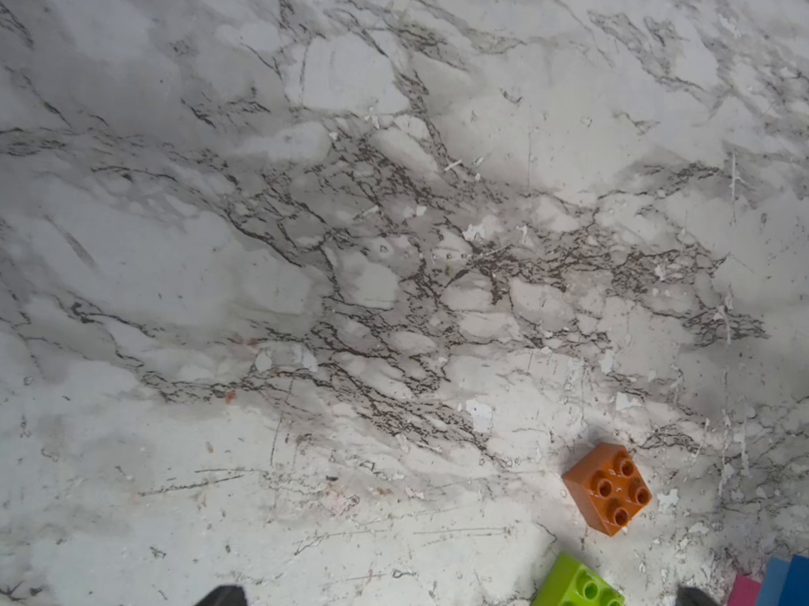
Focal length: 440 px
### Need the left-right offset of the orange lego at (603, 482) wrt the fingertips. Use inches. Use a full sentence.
For the fingers to line up with the orange lego at (603, 482), the hand should shift 3.0 inches right.

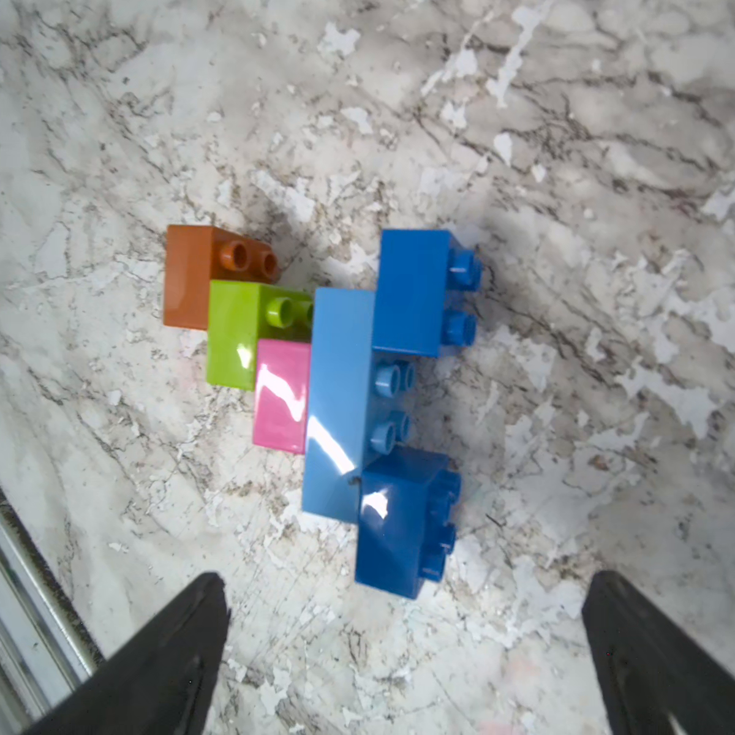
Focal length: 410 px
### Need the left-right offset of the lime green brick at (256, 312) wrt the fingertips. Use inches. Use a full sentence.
For the fingers to line up with the lime green brick at (256, 312), the hand should shift 1.7 inches left.

